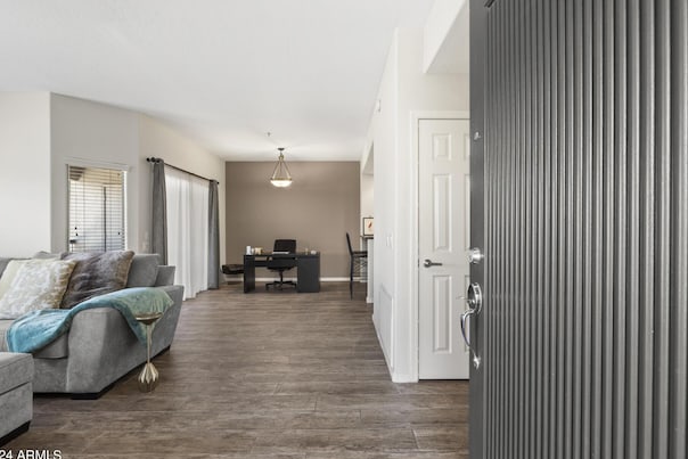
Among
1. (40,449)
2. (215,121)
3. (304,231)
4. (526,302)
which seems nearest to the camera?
(526,302)

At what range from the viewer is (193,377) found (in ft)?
10.5

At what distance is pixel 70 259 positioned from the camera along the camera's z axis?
11.6ft

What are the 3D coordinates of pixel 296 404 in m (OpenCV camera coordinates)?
(-0.31, 1.16, 2.69)

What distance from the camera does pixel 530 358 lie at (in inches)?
36.0

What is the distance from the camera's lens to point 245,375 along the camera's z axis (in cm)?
326

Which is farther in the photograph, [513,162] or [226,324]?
[226,324]

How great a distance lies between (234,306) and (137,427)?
3.85m

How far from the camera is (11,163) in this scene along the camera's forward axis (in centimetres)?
455

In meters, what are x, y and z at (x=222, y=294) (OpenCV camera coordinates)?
(-2.20, 1.18, 7.42)

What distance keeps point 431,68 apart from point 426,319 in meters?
1.87

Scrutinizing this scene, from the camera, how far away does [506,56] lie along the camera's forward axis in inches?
41.5

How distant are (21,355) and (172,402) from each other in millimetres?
915

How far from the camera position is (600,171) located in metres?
0.68

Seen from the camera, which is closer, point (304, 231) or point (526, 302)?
point (526, 302)

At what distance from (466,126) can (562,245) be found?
8.26 ft

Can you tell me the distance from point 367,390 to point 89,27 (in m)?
3.48

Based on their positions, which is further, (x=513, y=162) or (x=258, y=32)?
(x=258, y=32)

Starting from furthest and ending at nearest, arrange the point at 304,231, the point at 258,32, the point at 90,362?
the point at 304,231, the point at 258,32, the point at 90,362

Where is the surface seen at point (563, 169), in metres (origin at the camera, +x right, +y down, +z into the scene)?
(0.43, -0.12, 0.80)

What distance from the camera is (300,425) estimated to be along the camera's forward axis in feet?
7.91

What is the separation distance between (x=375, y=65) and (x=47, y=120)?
144 inches

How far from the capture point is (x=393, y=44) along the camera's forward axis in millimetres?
3323
